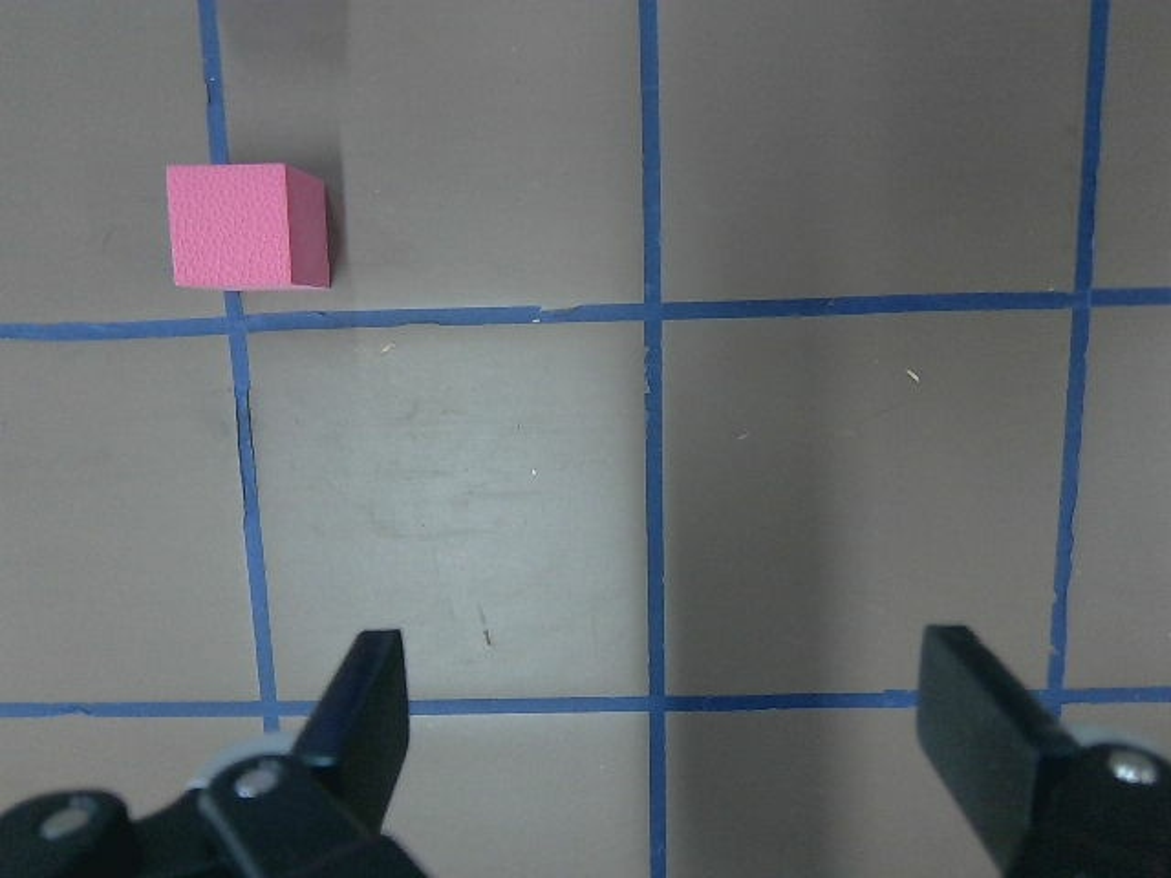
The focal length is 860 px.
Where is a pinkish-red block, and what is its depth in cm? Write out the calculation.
Position in the image: (246, 220)
Edge pixels: (170, 228), (323, 225)
Span in the image = sqrt((323 - 170)^2 + (228 - 225)^2) = 153 px
Actual span ≈ 7.6 cm
Depth = focal length * actual span / span in the image = 860 * 7.6 / 153 = 42.7 cm
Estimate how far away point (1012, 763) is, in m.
0.111
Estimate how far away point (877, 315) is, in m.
0.484
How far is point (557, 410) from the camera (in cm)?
49.8
